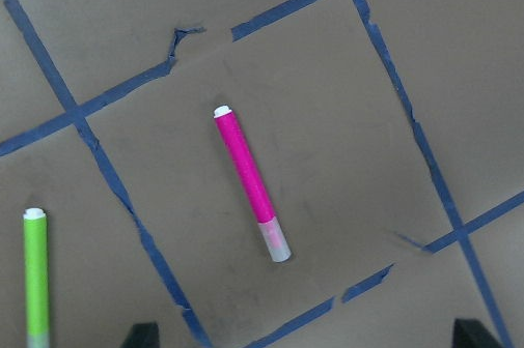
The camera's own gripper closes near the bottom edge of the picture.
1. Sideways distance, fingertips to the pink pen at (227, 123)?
4.4 cm to the left
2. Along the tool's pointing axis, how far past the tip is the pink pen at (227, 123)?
approximately 22.0 cm
